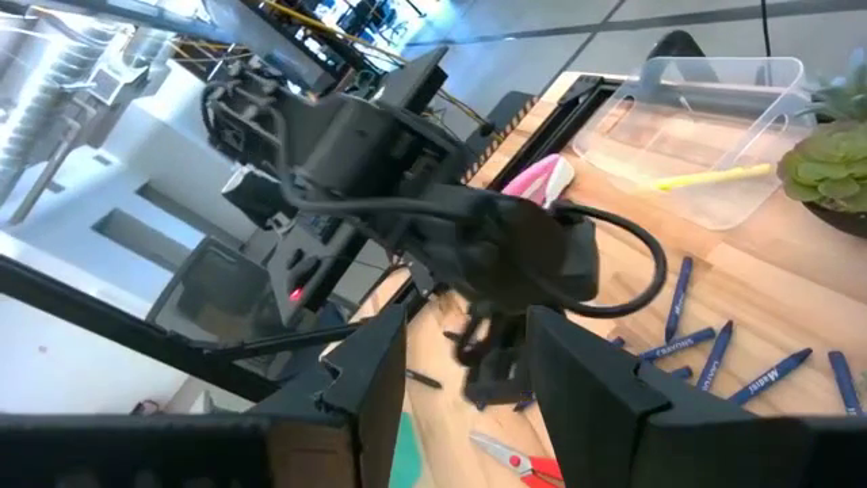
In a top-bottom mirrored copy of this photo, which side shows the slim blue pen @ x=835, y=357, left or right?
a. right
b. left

a. right

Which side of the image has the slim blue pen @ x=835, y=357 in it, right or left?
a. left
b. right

b. right

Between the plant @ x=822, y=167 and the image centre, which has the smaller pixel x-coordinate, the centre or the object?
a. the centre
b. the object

a. the centre

